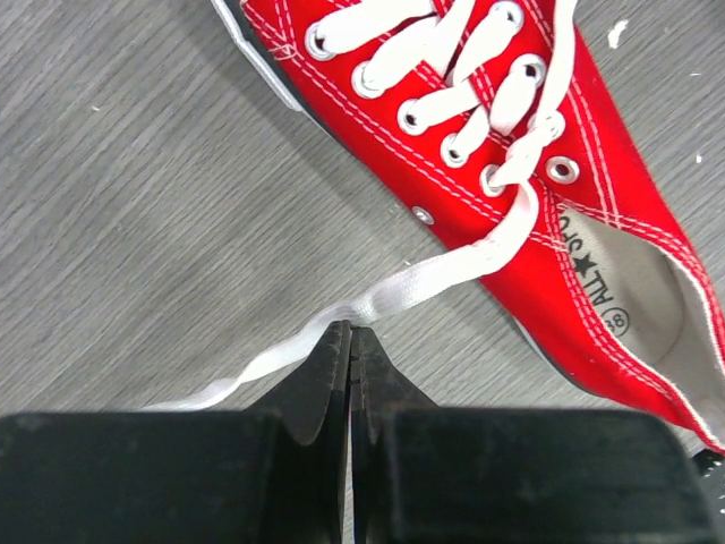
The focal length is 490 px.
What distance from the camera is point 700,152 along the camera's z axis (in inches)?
7.91

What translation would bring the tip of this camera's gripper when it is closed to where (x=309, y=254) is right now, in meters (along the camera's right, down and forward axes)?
(-0.016, -0.026, 0.045)

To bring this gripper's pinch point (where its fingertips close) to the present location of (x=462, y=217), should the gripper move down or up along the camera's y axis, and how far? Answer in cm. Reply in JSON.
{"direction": "up", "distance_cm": 3.5}

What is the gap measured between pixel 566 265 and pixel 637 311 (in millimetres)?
57

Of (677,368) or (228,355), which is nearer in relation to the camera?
(677,368)

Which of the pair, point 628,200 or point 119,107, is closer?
point 628,200

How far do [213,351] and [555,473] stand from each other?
0.185 m

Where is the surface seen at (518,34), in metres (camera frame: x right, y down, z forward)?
(0.043, -0.065, 0.134)

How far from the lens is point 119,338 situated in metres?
0.194

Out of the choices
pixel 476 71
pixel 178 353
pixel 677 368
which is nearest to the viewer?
pixel 476 71

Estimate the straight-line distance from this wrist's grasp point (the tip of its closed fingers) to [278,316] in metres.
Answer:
0.058

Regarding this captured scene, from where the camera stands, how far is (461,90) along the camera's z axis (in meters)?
0.137

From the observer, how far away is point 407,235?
0.196 metres

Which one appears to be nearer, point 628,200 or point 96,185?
point 628,200

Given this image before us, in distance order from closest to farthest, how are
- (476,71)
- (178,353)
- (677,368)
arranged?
1. (476,71)
2. (677,368)
3. (178,353)

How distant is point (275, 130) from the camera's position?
0.180 metres

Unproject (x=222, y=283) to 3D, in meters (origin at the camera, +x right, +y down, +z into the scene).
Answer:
(-0.055, 0.005, 0.193)

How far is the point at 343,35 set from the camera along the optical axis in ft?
0.427

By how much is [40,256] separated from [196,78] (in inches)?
3.52

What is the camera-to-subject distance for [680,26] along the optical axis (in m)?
0.186

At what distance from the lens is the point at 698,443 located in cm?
23.8

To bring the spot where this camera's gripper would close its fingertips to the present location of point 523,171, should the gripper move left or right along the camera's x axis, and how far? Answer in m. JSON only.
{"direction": "right", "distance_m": 0.051}

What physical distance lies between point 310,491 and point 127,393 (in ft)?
0.583

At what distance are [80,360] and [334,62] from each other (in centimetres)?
15.4

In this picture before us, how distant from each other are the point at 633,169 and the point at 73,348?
210 mm

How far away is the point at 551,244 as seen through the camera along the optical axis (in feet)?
0.504

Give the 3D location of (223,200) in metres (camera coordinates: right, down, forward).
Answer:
(-0.053, -0.027, 0.184)
